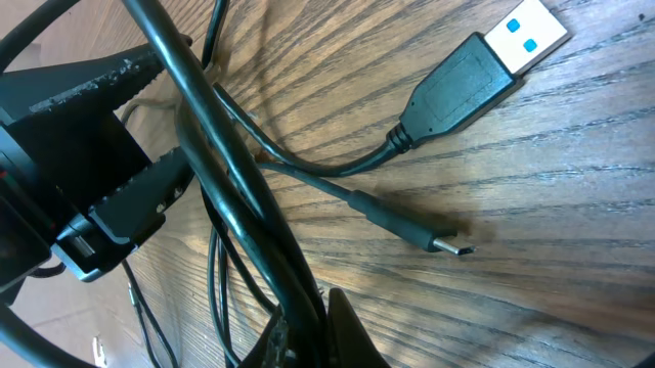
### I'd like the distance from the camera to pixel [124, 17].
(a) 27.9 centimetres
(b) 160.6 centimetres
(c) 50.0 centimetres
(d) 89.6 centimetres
a

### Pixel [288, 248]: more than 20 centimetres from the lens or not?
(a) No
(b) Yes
a

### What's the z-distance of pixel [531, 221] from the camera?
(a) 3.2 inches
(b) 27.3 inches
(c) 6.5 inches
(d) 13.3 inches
a

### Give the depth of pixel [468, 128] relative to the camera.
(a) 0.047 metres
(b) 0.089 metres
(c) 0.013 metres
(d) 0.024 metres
b

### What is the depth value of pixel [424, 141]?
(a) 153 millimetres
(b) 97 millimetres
b

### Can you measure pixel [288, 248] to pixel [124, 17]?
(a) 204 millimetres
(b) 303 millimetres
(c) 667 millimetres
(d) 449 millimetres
b

